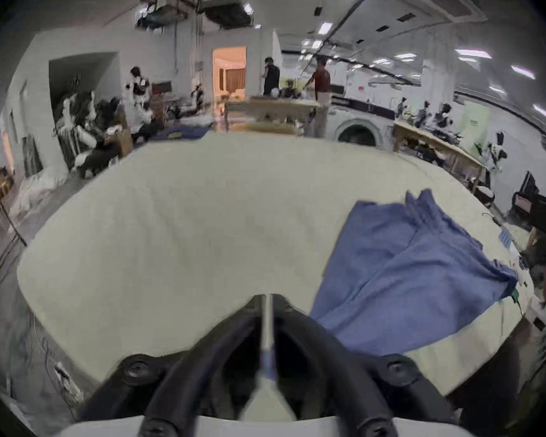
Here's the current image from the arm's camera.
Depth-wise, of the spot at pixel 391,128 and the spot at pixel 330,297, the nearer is the spot at pixel 330,297.
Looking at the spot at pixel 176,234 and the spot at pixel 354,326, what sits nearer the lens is the spot at pixel 354,326.
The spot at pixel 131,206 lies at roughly 14 in from the camera.
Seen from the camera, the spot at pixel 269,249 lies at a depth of 12 in.
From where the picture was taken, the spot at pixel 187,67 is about 146 in away.
